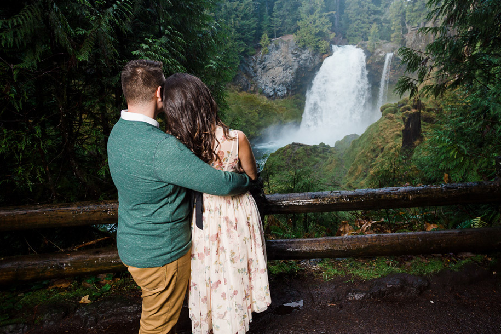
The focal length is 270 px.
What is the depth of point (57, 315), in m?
2.551
